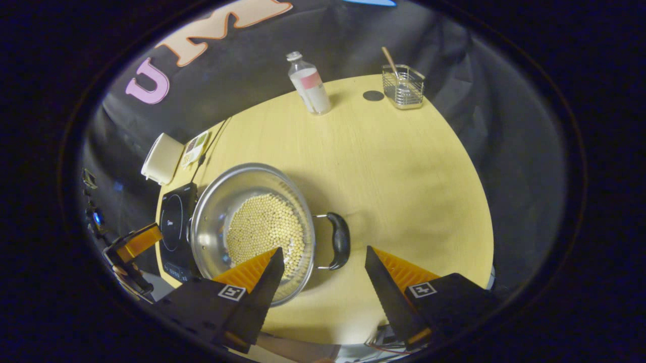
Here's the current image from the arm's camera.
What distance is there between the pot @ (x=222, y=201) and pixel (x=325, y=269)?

~25.3 cm

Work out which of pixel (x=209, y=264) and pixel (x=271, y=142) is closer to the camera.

pixel (x=209, y=264)

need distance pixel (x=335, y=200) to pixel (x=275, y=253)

~16.2 cm

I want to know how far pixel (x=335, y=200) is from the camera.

~27.2 cm

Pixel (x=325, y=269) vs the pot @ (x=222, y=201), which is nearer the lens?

pixel (x=325, y=269)

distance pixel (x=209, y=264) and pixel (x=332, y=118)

~46.0 cm

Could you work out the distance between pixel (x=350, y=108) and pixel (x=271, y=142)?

~21.8 cm

